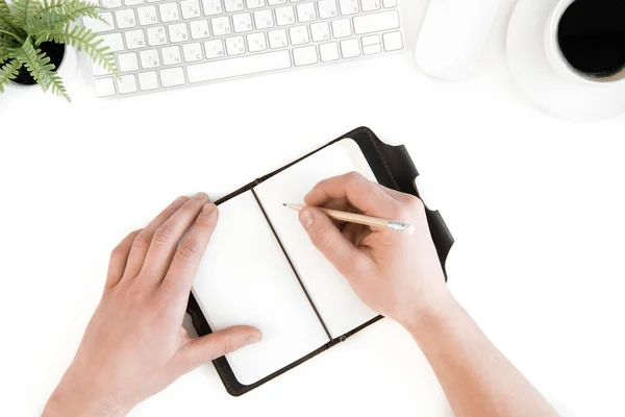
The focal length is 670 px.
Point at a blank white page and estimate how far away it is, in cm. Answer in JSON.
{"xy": [299, 241], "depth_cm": 60.6}
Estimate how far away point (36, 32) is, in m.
0.541
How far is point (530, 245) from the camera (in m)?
0.625
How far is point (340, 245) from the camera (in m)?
0.561
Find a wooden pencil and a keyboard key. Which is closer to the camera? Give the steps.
Wooden pencil: at (360, 219), depth ≈ 53.4 cm
Keyboard key: at (239, 66), depth ≈ 59.5 cm
Depths: 53.4 < 59.5
Closer: wooden pencil
